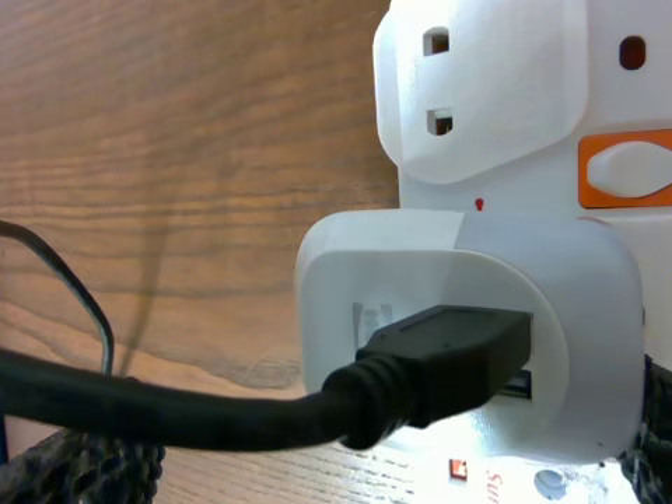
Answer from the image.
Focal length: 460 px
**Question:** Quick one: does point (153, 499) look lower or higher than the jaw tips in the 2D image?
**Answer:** lower

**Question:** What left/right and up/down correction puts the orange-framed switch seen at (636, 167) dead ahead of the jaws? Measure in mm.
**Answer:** 56 millimetres right and 48 millimetres up

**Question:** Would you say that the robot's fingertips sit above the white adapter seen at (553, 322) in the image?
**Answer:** no

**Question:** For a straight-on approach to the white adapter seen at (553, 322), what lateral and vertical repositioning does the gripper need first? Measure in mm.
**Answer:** 30 millimetres right and 31 millimetres up

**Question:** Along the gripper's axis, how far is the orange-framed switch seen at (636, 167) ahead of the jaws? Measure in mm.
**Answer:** 21 millimetres

